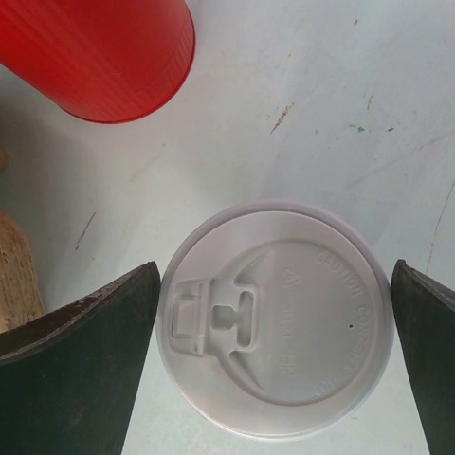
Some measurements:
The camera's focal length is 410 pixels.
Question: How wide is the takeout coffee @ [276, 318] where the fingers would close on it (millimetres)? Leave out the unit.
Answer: 83

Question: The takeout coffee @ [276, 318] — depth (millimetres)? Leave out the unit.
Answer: 143

